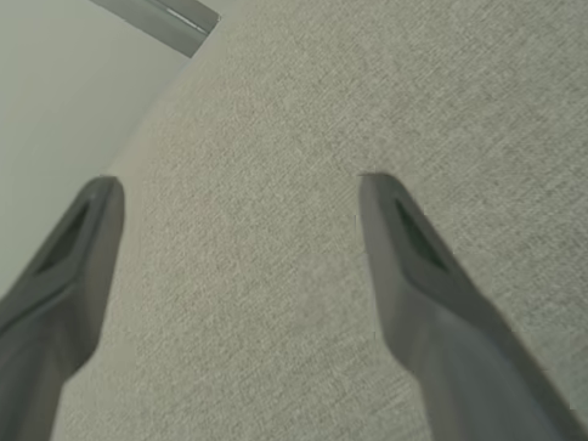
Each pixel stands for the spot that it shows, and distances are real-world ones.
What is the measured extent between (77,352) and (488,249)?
0.133 metres

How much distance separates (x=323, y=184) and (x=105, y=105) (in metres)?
0.636

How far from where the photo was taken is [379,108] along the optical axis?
9.35 inches

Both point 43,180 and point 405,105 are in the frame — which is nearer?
point 405,105

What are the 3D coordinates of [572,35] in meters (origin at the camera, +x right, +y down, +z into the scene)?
(0.084, -0.056, 0.186)

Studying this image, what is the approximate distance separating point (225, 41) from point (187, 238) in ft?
0.502

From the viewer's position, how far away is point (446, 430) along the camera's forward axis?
0.255 ft

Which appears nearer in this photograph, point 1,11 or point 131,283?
point 131,283

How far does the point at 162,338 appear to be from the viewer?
29.6 centimetres

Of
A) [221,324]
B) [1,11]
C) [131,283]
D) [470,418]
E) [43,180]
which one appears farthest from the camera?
[43,180]

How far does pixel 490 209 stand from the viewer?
0.188m

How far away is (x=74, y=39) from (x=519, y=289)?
696 mm

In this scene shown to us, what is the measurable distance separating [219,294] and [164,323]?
0.145 ft

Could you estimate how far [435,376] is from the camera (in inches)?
3.19

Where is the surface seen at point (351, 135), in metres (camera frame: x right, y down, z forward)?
(0.023, -0.035, 0.244)

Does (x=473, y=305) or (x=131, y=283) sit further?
(x=131, y=283)

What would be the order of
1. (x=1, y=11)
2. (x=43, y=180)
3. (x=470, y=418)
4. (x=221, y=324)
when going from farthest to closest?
(x=43, y=180), (x=1, y=11), (x=221, y=324), (x=470, y=418)

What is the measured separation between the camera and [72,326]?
81 mm

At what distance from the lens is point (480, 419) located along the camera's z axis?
0.072 meters

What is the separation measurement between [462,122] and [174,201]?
7.34 inches

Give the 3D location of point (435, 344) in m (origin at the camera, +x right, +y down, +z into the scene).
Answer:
(0.018, 0.015, 0.081)

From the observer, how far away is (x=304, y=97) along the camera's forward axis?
0.917 feet

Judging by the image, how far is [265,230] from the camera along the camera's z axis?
0.264 m
